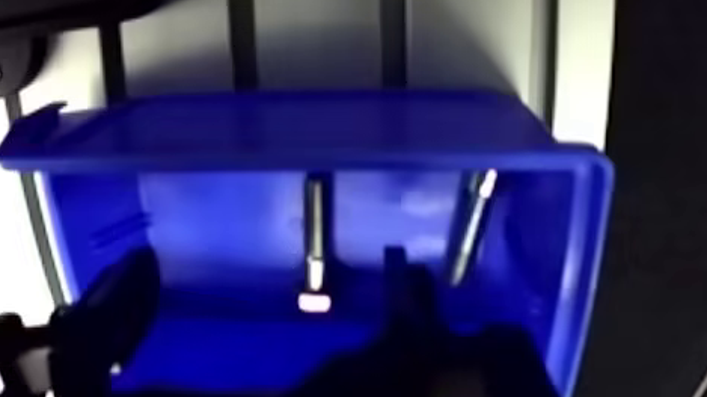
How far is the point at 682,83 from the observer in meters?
0.996

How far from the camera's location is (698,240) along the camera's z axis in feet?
3.735

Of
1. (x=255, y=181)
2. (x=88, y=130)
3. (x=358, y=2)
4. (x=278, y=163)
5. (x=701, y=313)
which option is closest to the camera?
(x=278, y=163)

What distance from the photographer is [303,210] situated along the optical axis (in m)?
0.207

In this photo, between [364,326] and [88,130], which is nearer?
[88,130]

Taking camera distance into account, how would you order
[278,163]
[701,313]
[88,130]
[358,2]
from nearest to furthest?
[278,163]
[88,130]
[358,2]
[701,313]

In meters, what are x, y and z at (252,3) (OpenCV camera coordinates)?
(-0.034, -0.066, 0.187)

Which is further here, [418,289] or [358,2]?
[358,2]

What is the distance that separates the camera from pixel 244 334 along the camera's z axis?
21.3 centimetres

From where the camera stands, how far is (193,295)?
0.223 metres

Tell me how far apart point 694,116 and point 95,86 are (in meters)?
1.150

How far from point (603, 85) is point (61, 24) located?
0.185 meters

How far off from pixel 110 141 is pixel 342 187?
86mm

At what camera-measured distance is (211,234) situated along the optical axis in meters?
0.213

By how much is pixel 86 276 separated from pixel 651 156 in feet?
3.686

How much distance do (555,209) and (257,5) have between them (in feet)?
0.374

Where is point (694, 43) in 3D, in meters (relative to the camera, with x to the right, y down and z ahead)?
(0.666, -0.307, 0.961)

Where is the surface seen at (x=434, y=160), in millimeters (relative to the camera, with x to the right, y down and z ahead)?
(18, -8, 129)

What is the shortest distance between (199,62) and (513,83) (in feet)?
0.350

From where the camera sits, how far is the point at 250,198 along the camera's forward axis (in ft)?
0.677

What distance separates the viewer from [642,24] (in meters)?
0.957

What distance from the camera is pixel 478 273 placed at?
0.206 meters

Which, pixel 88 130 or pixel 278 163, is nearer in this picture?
pixel 278 163
